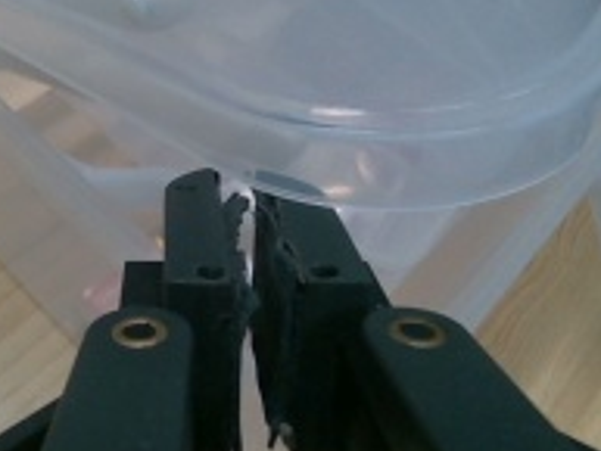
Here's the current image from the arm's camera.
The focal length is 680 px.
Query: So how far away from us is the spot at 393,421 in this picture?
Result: 6.7 cm
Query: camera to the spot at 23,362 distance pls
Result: 21.3 cm
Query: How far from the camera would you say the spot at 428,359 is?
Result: 7.2 cm
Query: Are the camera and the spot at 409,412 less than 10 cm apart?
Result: yes
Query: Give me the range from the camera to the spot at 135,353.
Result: 6.8 cm
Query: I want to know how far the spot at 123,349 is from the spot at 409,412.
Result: 2.8 cm
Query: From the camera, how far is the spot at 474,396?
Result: 6.8 cm
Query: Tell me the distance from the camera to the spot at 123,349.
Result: 6.8 cm
